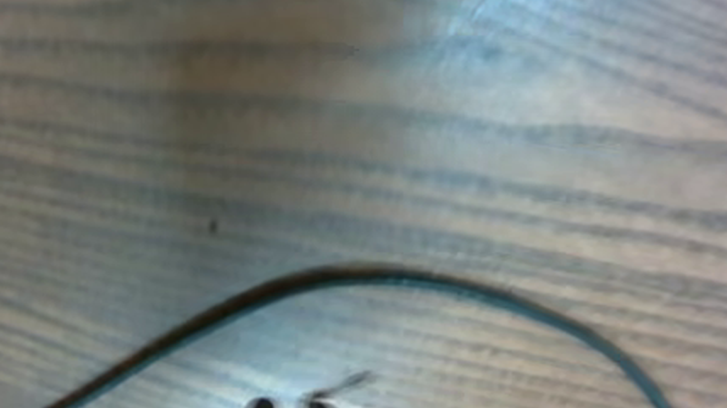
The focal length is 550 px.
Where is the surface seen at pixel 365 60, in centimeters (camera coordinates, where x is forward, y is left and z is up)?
(14.5, 0.0, 3.7)

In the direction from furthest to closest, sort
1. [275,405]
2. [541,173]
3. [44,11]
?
[275,405]
[541,173]
[44,11]

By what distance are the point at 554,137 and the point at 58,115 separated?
13.5 centimetres

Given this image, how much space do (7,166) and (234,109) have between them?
69 millimetres

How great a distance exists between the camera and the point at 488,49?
0.480 feet

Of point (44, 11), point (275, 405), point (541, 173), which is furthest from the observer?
point (275, 405)

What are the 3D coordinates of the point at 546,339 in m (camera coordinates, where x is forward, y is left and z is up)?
(0.178, -0.056, -0.043)

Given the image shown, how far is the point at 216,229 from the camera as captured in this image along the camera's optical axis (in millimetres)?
158

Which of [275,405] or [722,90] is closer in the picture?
[722,90]

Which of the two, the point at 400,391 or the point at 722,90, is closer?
the point at 722,90

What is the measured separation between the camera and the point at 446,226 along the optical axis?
16.2 centimetres

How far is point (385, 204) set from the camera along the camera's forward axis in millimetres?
159

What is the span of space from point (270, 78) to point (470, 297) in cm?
8.7

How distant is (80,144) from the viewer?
147 mm

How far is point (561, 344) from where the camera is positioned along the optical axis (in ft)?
0.585

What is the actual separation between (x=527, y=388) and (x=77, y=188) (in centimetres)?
15.4

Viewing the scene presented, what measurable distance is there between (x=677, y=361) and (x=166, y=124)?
0.172m

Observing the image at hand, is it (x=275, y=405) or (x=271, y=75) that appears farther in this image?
(x=275, y=405)

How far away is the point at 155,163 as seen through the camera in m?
0.151

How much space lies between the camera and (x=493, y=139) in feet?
0.507

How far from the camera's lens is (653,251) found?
0.169m

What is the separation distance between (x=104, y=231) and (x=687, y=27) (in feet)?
0.541

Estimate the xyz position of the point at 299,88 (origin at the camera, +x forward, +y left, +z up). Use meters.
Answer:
(0.146, 0.017, 0.030)
